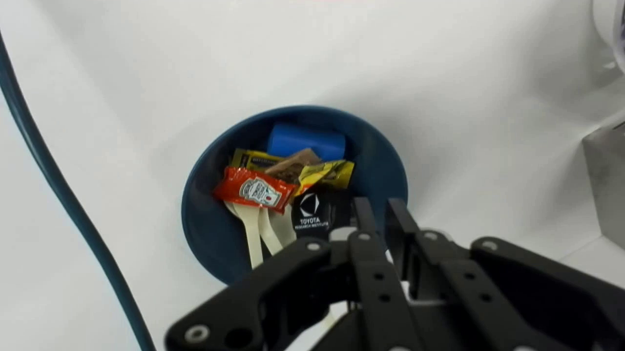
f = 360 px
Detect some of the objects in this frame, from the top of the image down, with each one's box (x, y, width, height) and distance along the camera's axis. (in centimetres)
- dark blue bowl: [182, 106, 226, 178]; 29.5 cm
- blue cylinder: [267, 123, 79, 38]; 27.9 cm
- brown sugar packet: [265, 148, 56, 36]; 29.2 cm
- yellow mustard packet: [230, 149, 54, 24]; 29.7 cm
- yellow mustard packet: [293, 160, 61, 37]; 31.7 cm
- red ketchup packet: [213, 167, 84, 47]; 28.6 cm
- black Toyota packet: [292, 185, 60, 56]; 29.5 cm
- beige plastic spoon: [225, 202, 38, 67]; 30.6 cm
- beige plastic spoon: [269, 205, 27, 43]; 31.6 cm
- beige plastic spoon: [258, 208, 25, 47]; 30.9 cm

